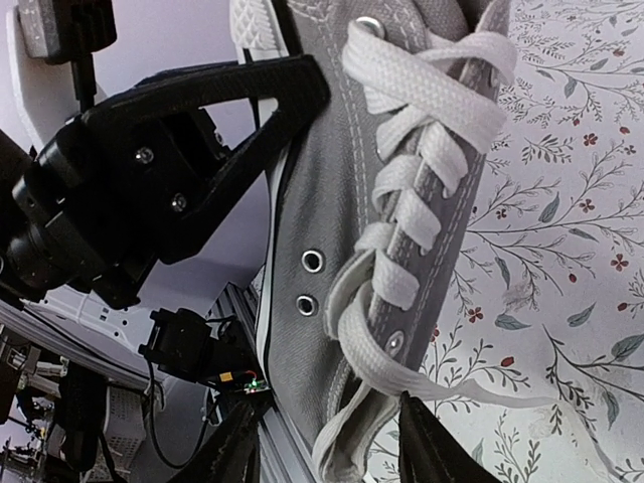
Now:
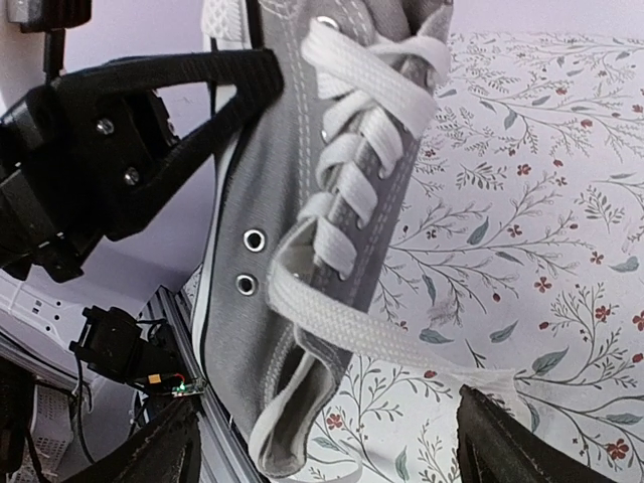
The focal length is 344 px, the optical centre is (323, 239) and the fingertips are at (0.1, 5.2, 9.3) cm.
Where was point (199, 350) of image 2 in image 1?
[263, 362]
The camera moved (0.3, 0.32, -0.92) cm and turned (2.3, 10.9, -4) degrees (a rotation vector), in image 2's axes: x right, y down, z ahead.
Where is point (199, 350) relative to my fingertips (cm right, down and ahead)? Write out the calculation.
In image 1: (263, 362)
Lens distortion: too large to triangulate
Depth ≈ 14.1 cm
Right of the camera ≈ -5.5 cm
Down from the camera ≈ 4.9 cm
Offset = (right, down, depth) − fingertips = (-5.5, 4.9, 14.1) − (0.1, 5.2, 9.3) = (-5.6, -0.3, 4.8) cm
Is that point where the fingertips would close? no
